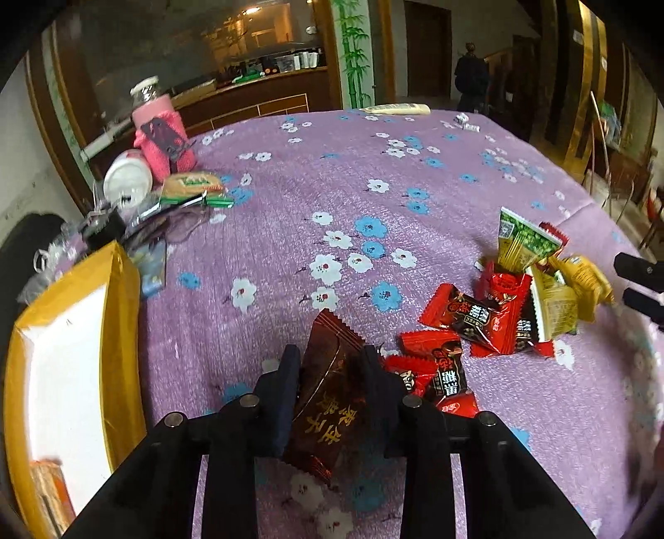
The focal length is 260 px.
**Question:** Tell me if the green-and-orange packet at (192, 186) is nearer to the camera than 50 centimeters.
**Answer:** yes

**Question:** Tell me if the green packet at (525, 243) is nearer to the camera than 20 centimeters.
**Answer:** yes

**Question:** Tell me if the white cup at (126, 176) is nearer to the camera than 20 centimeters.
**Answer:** no

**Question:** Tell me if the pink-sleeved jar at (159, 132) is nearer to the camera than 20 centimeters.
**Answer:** no

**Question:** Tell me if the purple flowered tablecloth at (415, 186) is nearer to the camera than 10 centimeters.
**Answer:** no

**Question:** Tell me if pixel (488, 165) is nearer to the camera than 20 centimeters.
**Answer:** no

